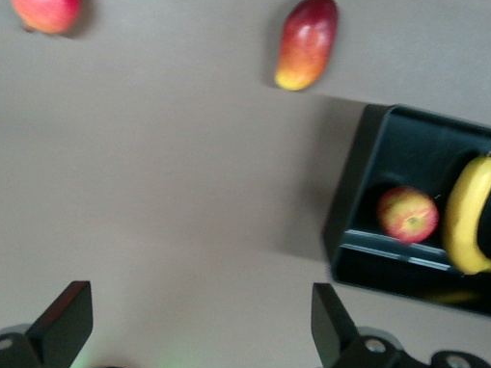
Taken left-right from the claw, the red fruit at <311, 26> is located 4 in to the right.
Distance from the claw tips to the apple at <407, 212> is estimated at 16 in.
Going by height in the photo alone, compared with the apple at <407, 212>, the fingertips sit lower.
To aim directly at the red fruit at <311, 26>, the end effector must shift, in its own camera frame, up.
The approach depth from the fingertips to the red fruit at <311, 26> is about 12 in.
